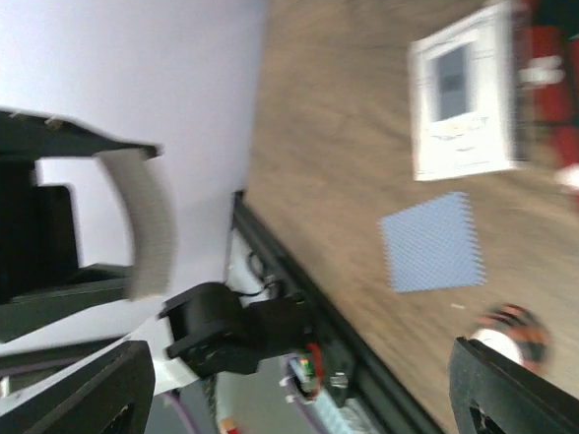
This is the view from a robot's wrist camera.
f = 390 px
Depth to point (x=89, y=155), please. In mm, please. approximately 173 mm
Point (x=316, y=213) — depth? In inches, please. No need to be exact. approximately 17 in
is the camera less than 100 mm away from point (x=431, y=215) nope
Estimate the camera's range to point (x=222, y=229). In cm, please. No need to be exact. approximately 70 cm
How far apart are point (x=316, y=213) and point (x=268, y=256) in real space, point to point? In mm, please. approximately 144 mm
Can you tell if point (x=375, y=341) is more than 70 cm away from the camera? nope
